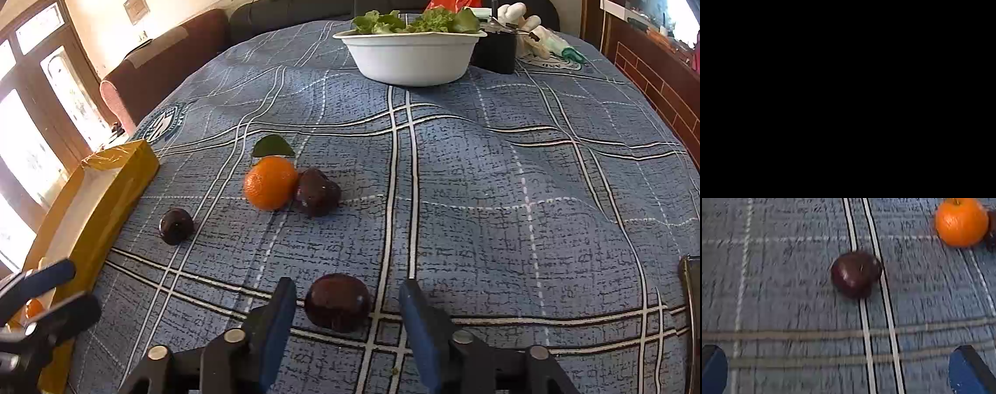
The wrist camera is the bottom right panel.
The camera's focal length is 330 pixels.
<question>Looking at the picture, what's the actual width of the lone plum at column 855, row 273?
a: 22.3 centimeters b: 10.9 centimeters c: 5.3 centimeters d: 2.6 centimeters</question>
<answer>d</answer>
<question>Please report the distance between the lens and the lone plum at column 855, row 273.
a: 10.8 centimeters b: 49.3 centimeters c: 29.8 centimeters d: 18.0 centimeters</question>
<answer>d</answer>
